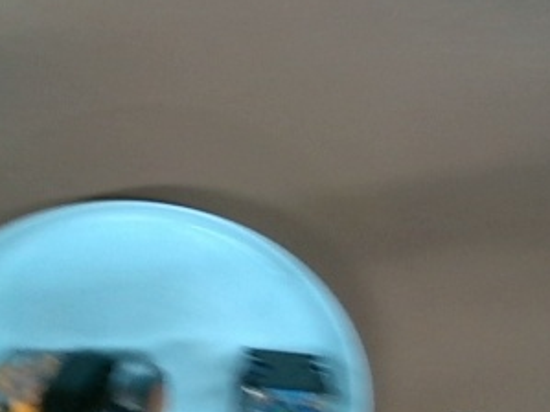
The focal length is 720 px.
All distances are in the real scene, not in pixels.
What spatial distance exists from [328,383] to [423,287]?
5.6 centimetres

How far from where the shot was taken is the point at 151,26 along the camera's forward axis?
0.256 metres

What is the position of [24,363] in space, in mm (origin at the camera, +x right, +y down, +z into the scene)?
(-97, 61, 282)

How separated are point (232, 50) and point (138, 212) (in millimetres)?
71

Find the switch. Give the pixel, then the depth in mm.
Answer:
(70, 398), 260 mm

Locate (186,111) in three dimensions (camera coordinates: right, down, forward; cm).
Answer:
(-3.3, -3.6, 26.7)

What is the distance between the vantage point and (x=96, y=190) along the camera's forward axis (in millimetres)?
274

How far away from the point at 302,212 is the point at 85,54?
0.102 metres

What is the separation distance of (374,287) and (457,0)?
119 mm

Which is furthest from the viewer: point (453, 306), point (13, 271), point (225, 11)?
point (453, 306)

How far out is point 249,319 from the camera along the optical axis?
29.5 cm

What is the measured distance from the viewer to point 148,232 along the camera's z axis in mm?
279

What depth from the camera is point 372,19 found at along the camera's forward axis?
261mm

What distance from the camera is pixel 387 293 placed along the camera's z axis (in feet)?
0.982

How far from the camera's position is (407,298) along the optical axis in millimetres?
301

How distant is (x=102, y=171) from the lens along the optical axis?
272 mm

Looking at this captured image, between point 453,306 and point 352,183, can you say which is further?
point 453,306

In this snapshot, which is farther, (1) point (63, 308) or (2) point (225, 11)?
(1) point (63, 308)
